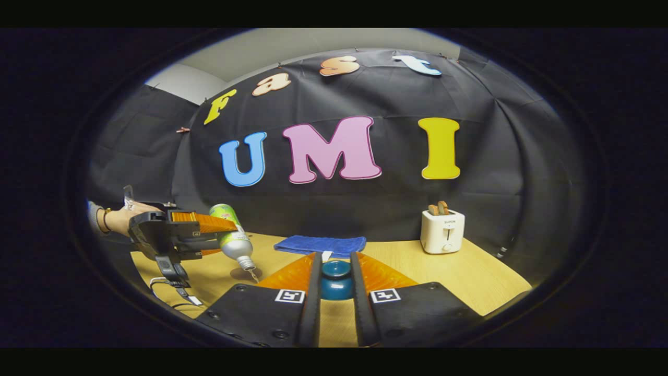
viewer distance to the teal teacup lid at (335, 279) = 109 millimeters
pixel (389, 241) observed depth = 587 millimeters
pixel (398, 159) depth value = 477 millimeters
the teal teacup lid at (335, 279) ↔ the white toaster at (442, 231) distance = 404 millimeters
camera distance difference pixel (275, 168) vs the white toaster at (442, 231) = 252 millimeters
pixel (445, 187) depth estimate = 450 millimeters
